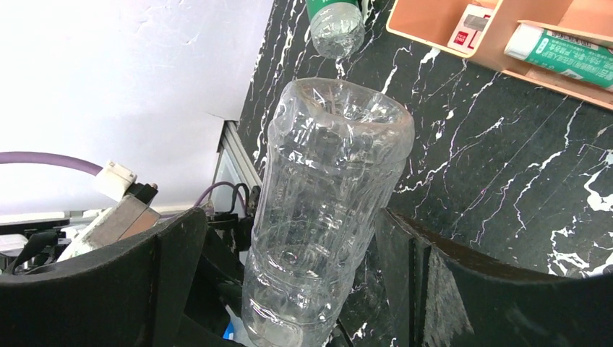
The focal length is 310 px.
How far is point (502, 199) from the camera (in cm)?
26.3
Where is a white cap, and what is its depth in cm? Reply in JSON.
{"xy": [526, 35], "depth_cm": 18.7}
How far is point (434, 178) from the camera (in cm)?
31.5
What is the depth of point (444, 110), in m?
0.31
